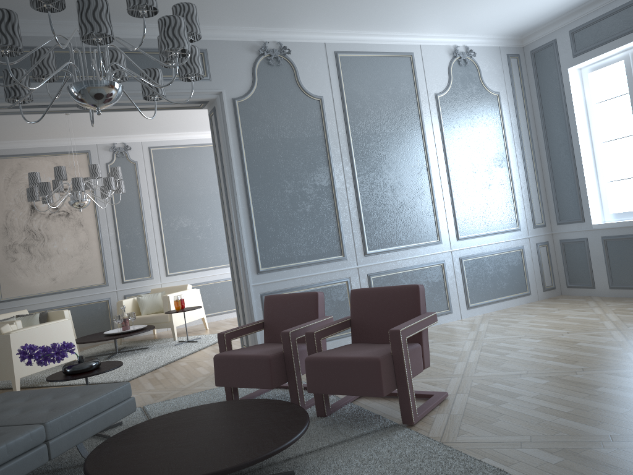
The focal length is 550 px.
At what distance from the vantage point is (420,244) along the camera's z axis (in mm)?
5072

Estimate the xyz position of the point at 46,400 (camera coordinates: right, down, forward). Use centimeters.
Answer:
(-132, 84, 267)

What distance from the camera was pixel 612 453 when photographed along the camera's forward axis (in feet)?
6.69

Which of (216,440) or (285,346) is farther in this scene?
(285,346)

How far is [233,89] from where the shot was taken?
14.6 feet

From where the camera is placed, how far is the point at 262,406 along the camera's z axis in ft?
8.09

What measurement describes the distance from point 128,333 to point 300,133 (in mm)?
2979

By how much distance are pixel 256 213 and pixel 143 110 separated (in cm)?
122

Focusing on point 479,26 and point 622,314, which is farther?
point 479,26

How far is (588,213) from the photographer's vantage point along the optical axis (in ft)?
17.6

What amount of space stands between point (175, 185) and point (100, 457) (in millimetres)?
6040

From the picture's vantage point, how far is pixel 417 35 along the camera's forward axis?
5.20 metres

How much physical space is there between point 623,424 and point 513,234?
3.45 meters

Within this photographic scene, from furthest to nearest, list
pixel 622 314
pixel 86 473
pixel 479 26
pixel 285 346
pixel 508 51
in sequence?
pixel 508 51 > pixel 479 26 > pixel 622 314 > pixel 285 346 > pixel 86 473

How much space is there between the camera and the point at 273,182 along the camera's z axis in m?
4.54

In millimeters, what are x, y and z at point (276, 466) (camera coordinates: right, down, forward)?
(-173, 1017, 2337)

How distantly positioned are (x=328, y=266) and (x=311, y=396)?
1527mm

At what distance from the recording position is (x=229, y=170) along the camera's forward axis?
14.5 ft

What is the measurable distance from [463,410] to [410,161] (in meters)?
2.85

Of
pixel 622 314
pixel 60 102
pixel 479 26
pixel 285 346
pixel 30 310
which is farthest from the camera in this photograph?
pixel 30 310

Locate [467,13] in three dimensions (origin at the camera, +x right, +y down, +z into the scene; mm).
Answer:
(1337, -1905, 4867)

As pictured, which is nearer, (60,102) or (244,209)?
(60,102)

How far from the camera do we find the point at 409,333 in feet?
8.80
